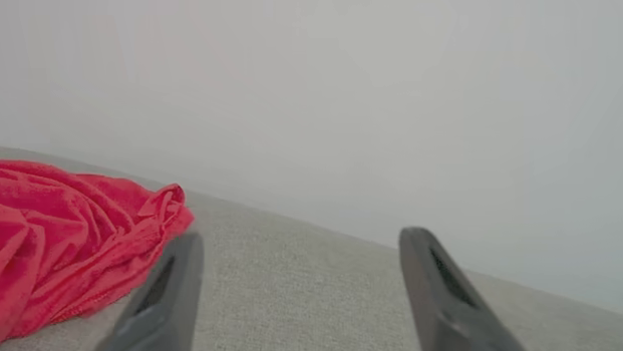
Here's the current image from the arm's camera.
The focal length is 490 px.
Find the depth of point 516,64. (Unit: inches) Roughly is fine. 24
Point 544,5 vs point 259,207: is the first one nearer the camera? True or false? true
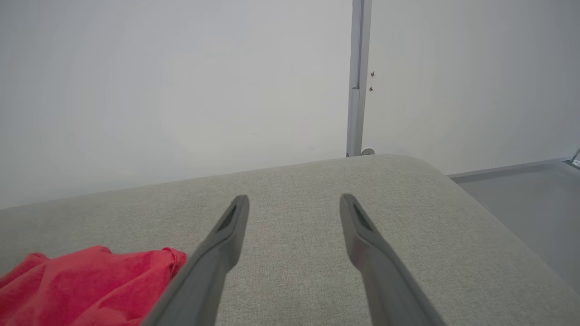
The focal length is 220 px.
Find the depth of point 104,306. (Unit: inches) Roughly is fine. 8
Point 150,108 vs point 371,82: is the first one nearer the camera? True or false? true
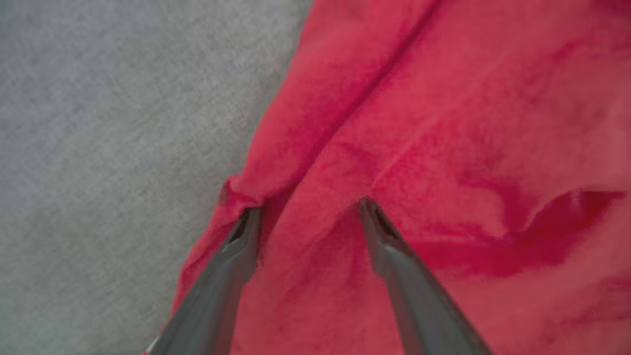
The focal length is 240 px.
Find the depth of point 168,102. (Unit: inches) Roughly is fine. 4
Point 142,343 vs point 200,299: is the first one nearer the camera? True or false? false
